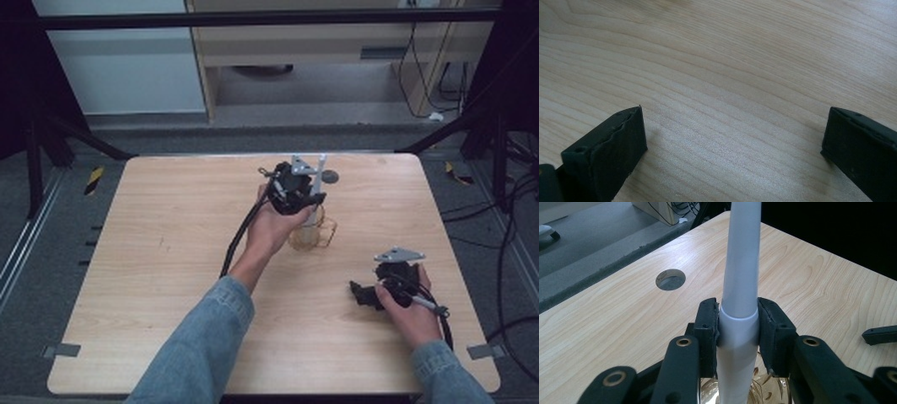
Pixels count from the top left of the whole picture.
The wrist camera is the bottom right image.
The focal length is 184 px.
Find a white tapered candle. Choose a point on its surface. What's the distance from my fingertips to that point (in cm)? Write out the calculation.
Where the fingertips would meet: at (734, 315), depth ≈ 11.4 cm
White tapered candle: at (741, 286), depth ≈ 8.3 cm
Ahead = object depth − fingertip depth = 8.3 − 11.4 = -3.1 cm
Right of the fingertips ≈ 0.1 cm
Down from the fingertips ≈ -1.5 cm
Distance = √(ahead² + right² + down²) = √((-3.1)² + 0.1² + (-1.5)²) = 3.4 cm
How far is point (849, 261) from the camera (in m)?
0.33
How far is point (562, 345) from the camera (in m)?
0.24
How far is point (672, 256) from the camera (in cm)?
34.1
